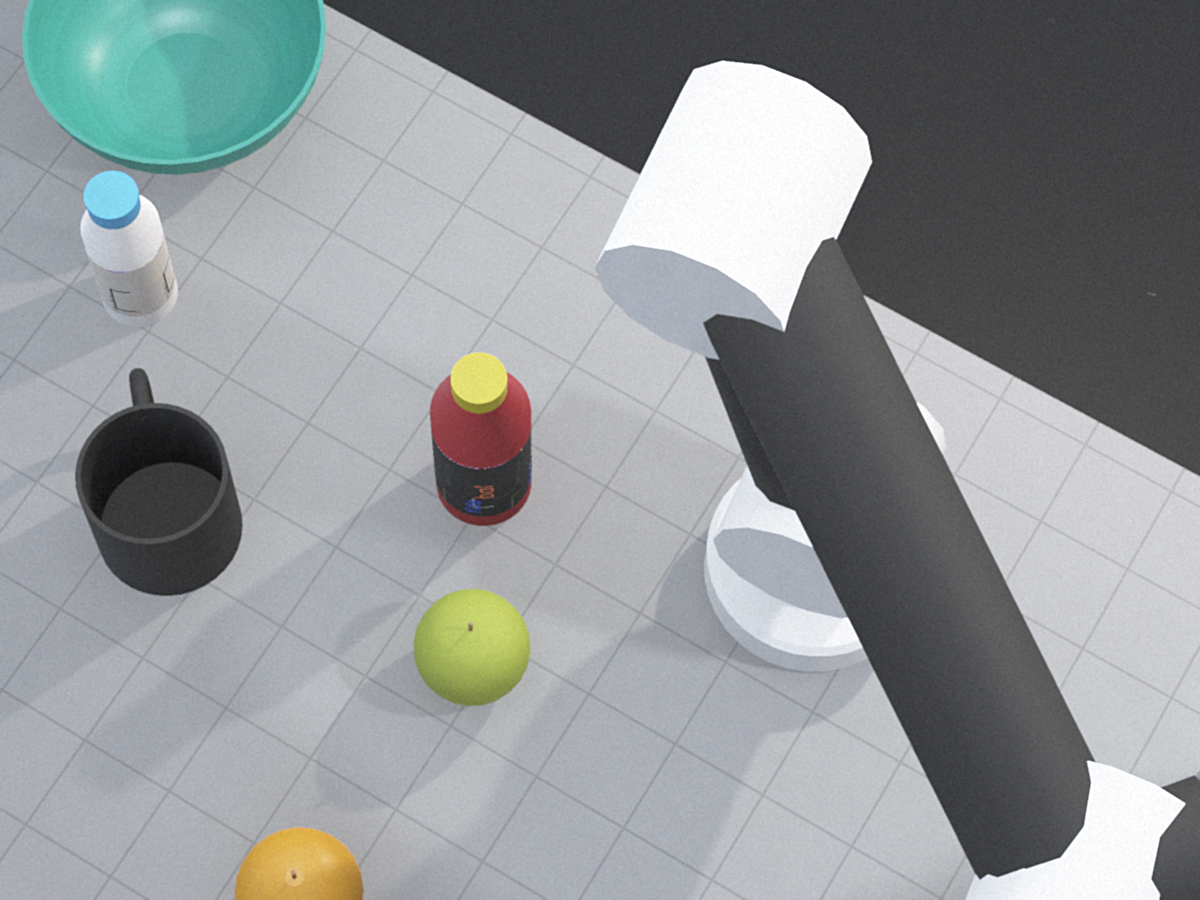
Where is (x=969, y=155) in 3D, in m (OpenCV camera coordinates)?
(0.347, -0.277, 2.677)

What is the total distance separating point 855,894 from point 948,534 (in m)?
0.366

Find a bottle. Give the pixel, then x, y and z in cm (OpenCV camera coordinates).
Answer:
(481, 441), at (-6.4, -0.5, 154.2)

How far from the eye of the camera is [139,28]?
1760mm

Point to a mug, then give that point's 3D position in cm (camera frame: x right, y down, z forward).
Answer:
(159, 495), at (-25.4, 2.6, 164.3)

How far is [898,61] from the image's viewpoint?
8.907 feet

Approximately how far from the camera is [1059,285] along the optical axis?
2.626 metres

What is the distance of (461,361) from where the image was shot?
1523 mm

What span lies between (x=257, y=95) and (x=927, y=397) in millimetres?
448

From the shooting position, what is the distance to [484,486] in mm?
1587

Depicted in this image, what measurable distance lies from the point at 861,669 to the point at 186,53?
0.565 metres

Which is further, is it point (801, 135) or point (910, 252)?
point (910, 252)

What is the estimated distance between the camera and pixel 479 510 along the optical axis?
1.621 meters

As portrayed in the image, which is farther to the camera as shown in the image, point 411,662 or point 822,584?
point 411,662

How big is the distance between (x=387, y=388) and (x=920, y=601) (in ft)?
1.666

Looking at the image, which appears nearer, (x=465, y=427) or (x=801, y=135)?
(x=801, y=135)

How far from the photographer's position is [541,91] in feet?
8.840

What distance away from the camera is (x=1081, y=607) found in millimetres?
1631

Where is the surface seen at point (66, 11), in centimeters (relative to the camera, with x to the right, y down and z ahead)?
(-32.4, -26.6, 173.0)
